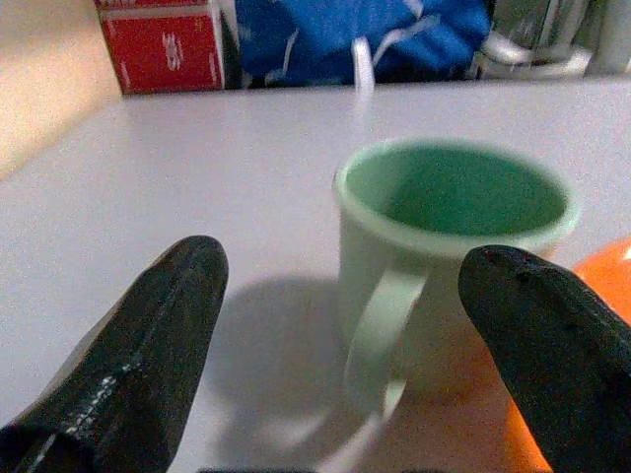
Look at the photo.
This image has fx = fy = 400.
<question>quick check: the point at [30, 373] or the point at [436, 33] closer to cam?</question>
<answer>The point at [30, 373] is the nearer one.</answer>
<question>what's the real distance the point at [350, 253] to the point at [35, 247]</question>
<answer>My estimate is 23 cm.</answer>
<question>Figure out whether the point at [492, 296] or the point at [63, 65] is nearer the camera.</question>
<answer>The point at [492, 296] is closer to the camera.</answer>
<question>How much distance separates the camera from the point at [35, 247]?</question>
<answer>26 cm.</answer>
<question>What distance separates the point at [601, 359] from the camera?</question>
<answer>It's about 6 cm away.</answer>
<question>Find the depth of the point at [350, 253].</question>
<answer>That's 15 cm.</answer>
<question>how far is it the point at [30, 373] to the point at [436, 33]</question>
<answer>60 cm or so.</answer>
